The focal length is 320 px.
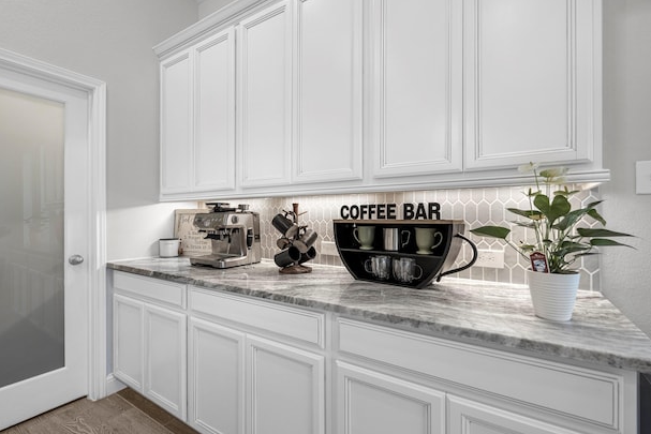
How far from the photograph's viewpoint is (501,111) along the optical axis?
4.03 feet

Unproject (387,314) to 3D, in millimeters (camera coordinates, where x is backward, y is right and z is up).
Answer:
(-1085, 211, -333)

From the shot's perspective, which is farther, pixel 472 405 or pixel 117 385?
pixel 117 385

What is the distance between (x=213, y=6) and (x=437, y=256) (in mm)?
2755

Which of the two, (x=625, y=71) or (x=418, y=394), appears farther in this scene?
(x=625, y=71)

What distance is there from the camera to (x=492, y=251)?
59.1 inches

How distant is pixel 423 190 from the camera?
143 centimetres

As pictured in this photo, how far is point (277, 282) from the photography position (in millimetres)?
1582

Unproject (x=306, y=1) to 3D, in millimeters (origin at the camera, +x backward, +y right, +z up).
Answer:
(-1725, -106, 1168)

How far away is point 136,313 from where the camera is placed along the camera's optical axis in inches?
81.5

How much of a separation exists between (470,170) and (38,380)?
2792 mm

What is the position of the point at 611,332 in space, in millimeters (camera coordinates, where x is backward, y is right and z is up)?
(-904, 809, -328)

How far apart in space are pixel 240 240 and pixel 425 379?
1.39 meters

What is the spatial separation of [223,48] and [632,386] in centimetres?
247

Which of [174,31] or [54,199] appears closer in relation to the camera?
[54,199]

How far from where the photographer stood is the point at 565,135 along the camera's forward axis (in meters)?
1.12

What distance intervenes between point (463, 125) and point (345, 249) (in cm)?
78

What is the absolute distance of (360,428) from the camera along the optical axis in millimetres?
1172

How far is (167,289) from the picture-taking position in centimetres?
186

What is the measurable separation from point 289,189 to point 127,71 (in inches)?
65.9

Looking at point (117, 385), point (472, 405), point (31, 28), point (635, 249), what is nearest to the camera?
point (472, 405)

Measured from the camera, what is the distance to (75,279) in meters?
2.18

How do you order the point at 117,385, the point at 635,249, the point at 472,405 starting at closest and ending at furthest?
the point at 472,405, the point at 635,249, the point at 117,385
